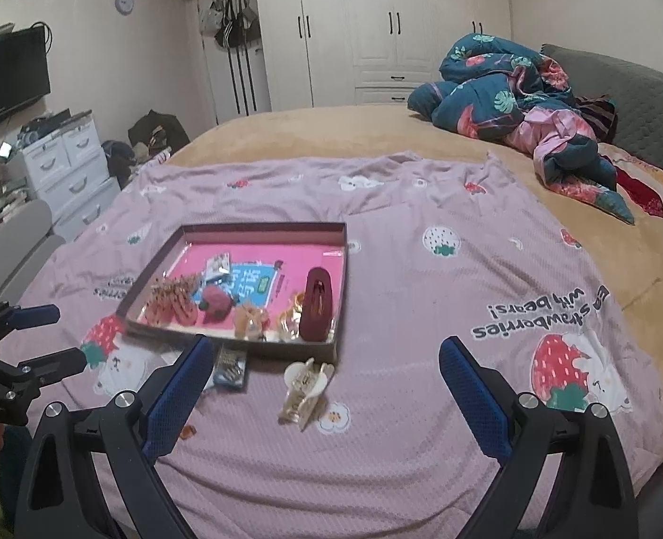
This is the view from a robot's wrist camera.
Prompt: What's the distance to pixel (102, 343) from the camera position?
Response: approximately 12.4 in

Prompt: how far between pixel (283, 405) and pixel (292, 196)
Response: approximately 17.2 in

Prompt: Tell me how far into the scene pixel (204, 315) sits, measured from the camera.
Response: approximately 14.3 in

